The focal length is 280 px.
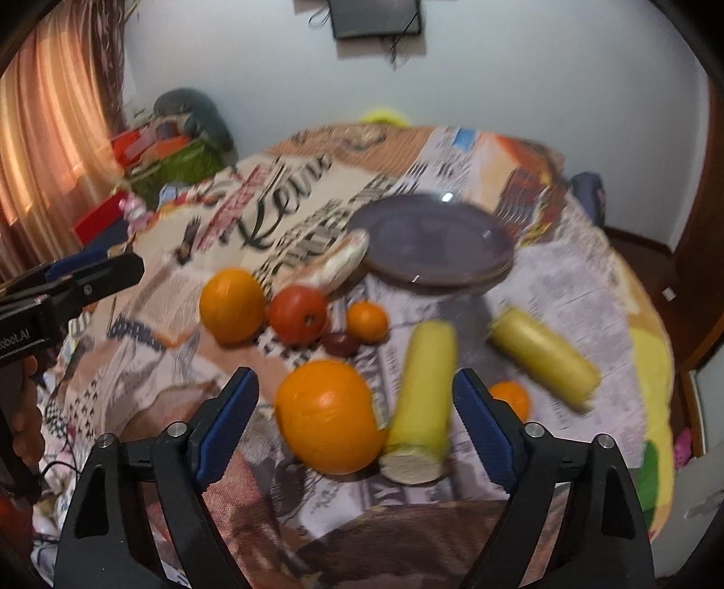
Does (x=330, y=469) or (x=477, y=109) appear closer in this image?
(x=330, y=469)

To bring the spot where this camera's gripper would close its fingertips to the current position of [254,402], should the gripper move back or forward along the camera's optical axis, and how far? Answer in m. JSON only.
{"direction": "back", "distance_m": 0.025}

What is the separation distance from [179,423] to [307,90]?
1527 millimetres

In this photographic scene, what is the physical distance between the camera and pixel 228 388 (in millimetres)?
92

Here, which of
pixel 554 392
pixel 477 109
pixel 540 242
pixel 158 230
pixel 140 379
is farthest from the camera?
pixel 477 109

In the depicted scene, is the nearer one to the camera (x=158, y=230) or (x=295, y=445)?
(x=295, y=445)

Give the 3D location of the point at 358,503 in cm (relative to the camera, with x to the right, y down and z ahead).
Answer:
(0.3, 11.6, 13.0)

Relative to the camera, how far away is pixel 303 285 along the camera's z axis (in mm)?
224

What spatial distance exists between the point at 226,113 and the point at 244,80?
242 mm

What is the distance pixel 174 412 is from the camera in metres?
0.17

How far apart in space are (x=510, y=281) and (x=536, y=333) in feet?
0.29

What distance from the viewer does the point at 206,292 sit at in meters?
0.21

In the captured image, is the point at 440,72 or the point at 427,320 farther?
the point at 440,72

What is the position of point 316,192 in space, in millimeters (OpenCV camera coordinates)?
(-62, -177, 435)

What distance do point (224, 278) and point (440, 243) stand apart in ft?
0.76

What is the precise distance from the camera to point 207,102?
1112 mm

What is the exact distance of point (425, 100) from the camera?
1.04m

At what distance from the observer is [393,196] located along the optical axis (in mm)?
372

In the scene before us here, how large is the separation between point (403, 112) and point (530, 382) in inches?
53.17

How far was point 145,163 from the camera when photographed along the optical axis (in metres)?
1.08

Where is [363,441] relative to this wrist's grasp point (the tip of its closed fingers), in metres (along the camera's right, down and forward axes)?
(0.004, 0.033, -0.005)

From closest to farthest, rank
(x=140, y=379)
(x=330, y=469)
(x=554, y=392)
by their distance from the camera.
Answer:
(x=330, y=469)
(x=554, y=392)
(x=140, y=379)

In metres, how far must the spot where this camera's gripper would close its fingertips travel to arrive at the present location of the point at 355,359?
0.08

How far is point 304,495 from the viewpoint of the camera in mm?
129

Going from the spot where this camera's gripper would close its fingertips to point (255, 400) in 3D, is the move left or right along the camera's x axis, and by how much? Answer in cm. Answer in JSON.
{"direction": "left", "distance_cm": 4.2}

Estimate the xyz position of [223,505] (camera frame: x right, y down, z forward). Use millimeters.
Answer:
(-75, 119, 117)
